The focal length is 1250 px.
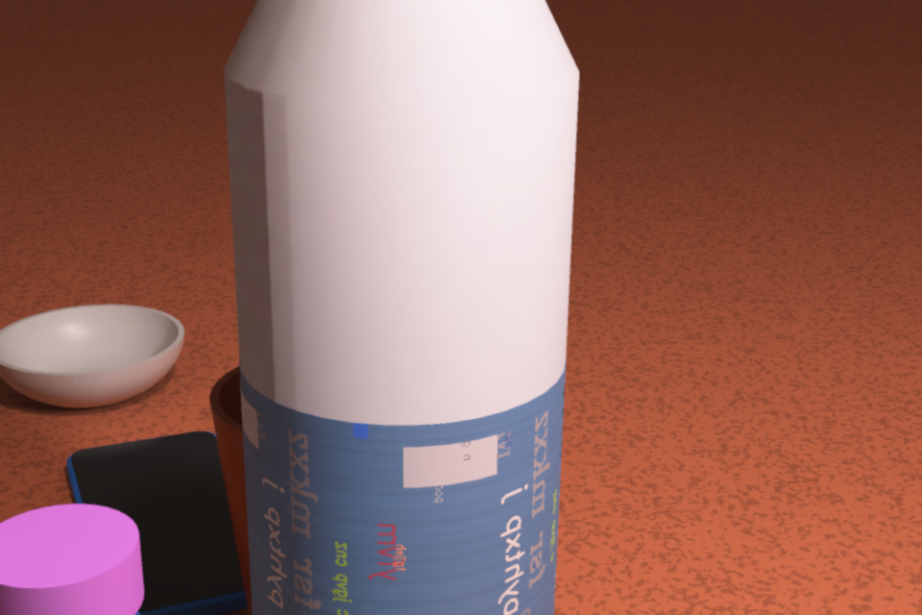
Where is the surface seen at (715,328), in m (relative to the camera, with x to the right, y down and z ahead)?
(0.160, 0.013, 0.787)

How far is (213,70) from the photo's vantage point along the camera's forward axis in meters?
1.609

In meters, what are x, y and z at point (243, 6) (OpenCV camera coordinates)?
(-0.383, -0.529, 2.206)

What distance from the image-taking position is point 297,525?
1.045 feet

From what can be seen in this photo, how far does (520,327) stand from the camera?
0.303 meters

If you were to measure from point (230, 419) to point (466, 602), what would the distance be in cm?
12.3

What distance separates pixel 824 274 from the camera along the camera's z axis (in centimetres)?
88.7

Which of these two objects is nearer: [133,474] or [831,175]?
[133,474]

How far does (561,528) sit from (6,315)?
0.416 meters

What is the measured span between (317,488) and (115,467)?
0.304 metres

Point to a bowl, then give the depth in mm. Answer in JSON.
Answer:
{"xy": [89, 351], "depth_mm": 716}

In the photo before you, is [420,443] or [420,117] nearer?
[420,117]

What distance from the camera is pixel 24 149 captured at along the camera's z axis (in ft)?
3.936

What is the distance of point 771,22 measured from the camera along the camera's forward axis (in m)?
2.104

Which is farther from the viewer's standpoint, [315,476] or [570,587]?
[570,587]

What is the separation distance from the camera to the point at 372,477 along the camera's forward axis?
305 millimetres

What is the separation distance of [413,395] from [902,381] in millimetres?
493

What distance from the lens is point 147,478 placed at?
577 mm
